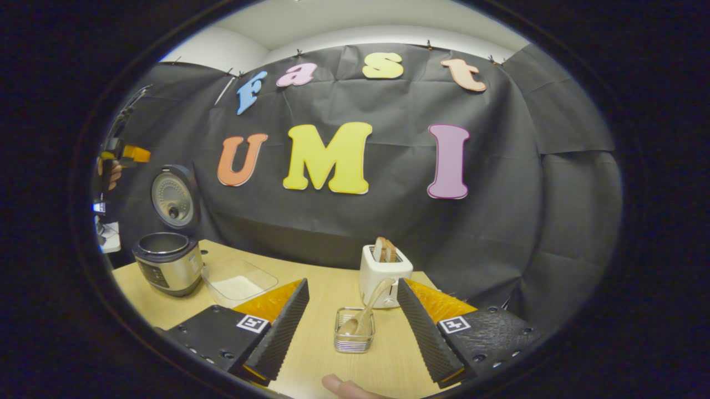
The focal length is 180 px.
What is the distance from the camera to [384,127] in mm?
598

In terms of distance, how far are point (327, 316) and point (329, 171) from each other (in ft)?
1.797

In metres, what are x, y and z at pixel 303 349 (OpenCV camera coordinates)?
(-0.103, 0.324, 0.278)

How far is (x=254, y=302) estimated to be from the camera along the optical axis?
0.306 ft

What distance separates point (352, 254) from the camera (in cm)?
70.7

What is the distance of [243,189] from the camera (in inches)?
28.97

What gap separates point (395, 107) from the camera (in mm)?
586

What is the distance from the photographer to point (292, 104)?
0.666 metres

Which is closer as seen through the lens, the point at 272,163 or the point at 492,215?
the point at 492,215

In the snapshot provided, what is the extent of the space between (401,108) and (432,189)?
385 mm

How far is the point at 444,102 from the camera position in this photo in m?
0.529

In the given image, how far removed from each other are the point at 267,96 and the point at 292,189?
0.641m

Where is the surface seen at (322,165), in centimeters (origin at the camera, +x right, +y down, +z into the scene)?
(-10.9, -21.5, 65.5)

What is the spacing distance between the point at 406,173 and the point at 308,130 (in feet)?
1.426

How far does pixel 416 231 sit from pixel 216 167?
3.393 feet

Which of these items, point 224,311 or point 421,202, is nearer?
point 224,311

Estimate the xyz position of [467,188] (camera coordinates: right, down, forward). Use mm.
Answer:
(413, -113, 551)

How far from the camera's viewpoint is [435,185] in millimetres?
571

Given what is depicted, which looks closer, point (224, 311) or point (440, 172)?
point (224, 311)

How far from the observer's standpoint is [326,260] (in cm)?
73.7

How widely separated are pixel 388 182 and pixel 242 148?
2.382 ft

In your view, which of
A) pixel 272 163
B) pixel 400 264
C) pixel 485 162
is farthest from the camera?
pixel 272 163

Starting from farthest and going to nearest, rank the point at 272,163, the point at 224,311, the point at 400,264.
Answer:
the point at 272,163
the point at 400,264
the point at 224,311
